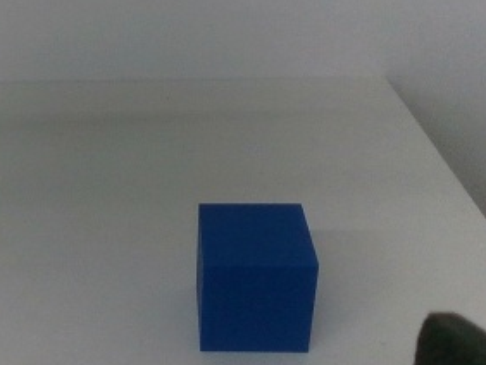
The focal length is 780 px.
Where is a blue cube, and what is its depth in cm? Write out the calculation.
Pixel: (257, 253)
Opposite edges: (257, 205), (257, 350)
Apparent size = 350 − 205 = 145 px
True size ≈ 6.7 cm
Distance from the camera = focal length × true size ÷ apparent size = 780 × 6.7 ÷ 145 = 36.0 cm
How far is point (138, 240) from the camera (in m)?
0.448
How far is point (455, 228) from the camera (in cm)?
45.3
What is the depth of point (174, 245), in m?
0.445
